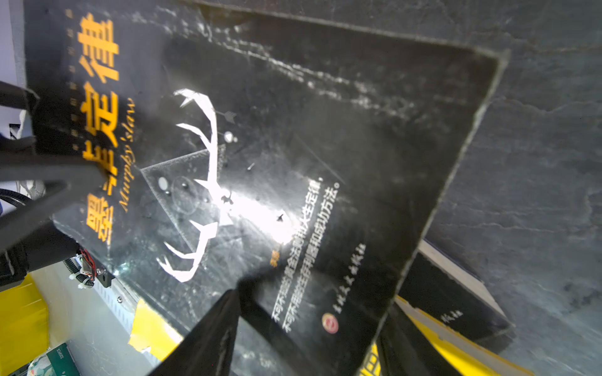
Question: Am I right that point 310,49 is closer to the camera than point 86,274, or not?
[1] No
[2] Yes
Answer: 2

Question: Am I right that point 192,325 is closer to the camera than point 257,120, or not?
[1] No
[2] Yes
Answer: 1

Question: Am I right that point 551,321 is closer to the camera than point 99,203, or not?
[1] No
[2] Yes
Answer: 2

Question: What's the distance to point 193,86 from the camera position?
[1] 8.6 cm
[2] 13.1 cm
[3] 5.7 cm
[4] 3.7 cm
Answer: 1

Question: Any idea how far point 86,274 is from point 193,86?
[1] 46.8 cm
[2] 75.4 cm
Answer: 1

